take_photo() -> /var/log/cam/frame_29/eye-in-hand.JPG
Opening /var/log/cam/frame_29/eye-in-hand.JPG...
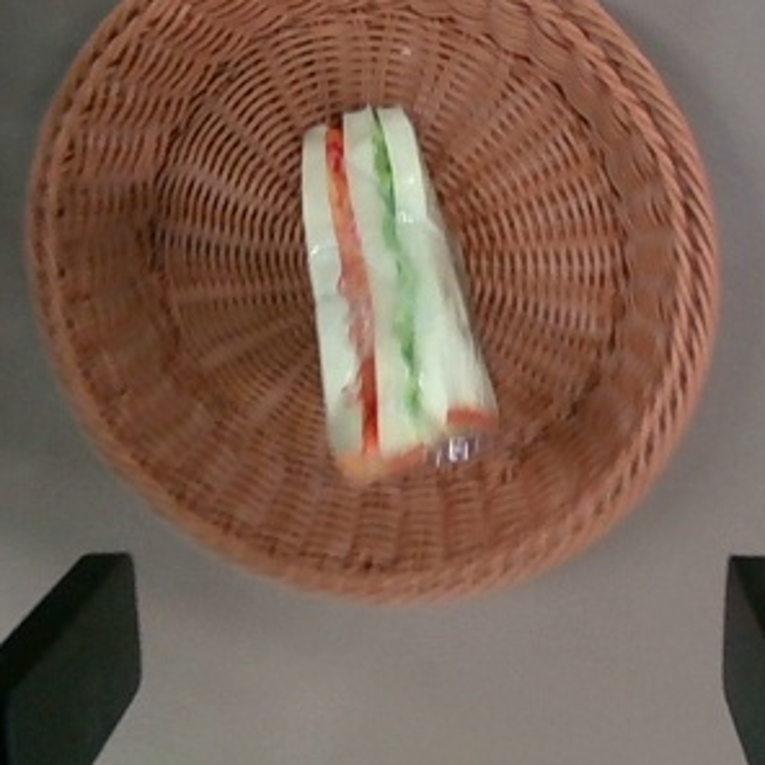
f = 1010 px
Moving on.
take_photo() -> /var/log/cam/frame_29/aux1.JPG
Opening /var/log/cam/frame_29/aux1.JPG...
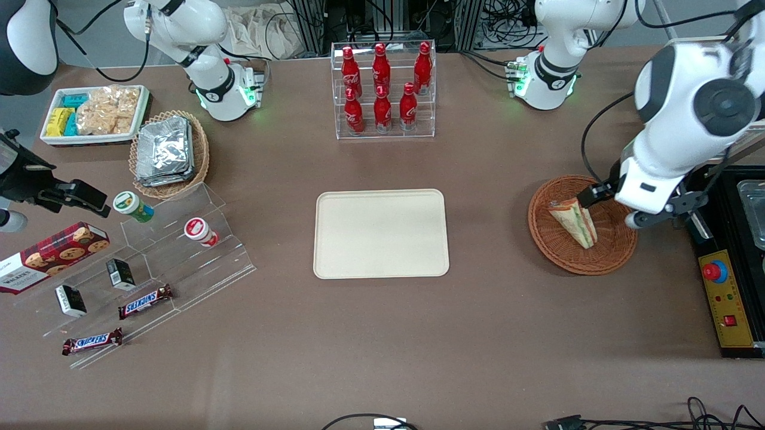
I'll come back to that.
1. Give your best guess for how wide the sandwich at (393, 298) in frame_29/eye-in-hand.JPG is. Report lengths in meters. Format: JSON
{"estimate_m": 0.058}
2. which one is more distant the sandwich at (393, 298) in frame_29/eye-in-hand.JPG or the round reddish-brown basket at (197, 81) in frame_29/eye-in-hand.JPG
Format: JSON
{"estimate": "round reddish-brown basket"}
